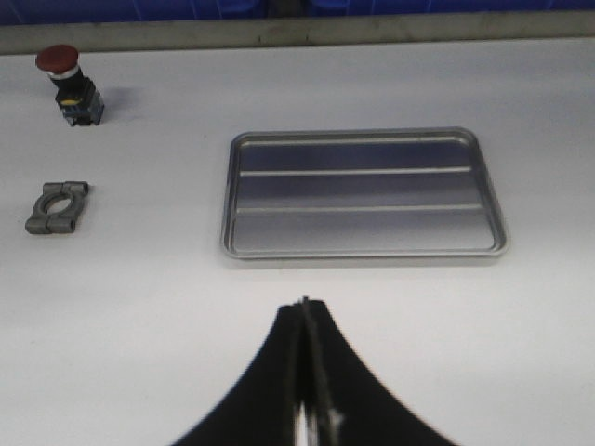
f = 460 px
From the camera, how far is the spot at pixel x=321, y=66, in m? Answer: 0.530 m.
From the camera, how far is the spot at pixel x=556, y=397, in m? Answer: 0.311 m.
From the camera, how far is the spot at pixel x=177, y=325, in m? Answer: 0.349 m.
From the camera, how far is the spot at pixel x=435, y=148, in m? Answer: 0.444 m.
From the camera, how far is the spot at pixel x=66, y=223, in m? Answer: 0.394 m.
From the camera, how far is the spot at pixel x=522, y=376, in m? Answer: 0.319 m.
